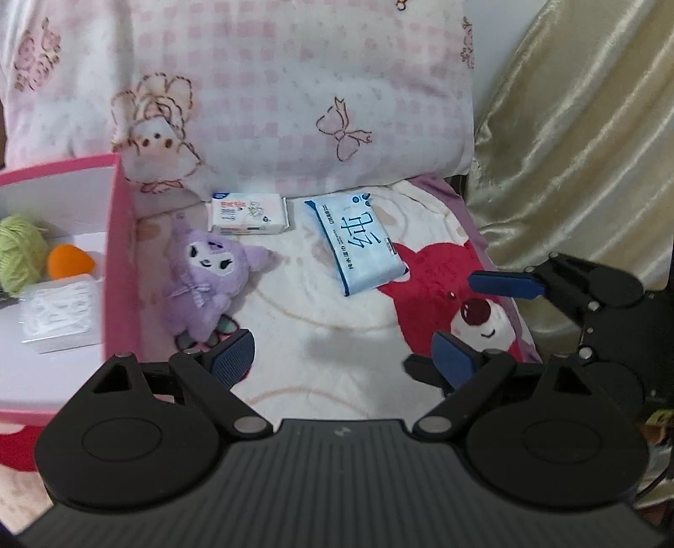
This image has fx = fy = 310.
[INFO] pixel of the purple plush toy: (209, 278)
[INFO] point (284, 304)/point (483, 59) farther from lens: point (483, 59)
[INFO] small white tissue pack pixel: (249, 213)
